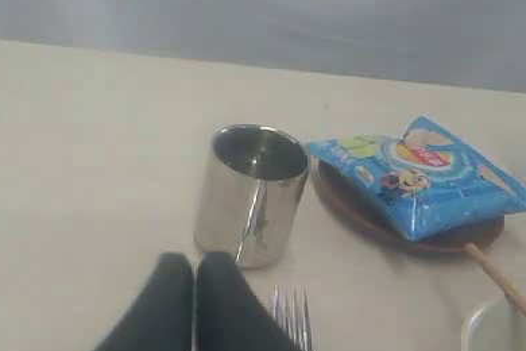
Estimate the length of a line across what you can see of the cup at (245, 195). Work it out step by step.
True size: about 6.3 cm
Opposite edges: (204, 187), (297, 205)
Size in the image = sqrt((297 - 204)^2 + (205 - 187)^2) = 95 px
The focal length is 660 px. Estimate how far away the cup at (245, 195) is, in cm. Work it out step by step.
Distance = focal length * true size / size in the image = 660 * 6.3 / 95 = 43.8 cm
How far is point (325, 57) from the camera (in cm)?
117.1
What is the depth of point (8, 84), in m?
0.64
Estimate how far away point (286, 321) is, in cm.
42.8
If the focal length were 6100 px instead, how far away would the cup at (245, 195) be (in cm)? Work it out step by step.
Distance = focal length * true size / size in the image = 6100 * 6.3 / 95 = 404.5 cm
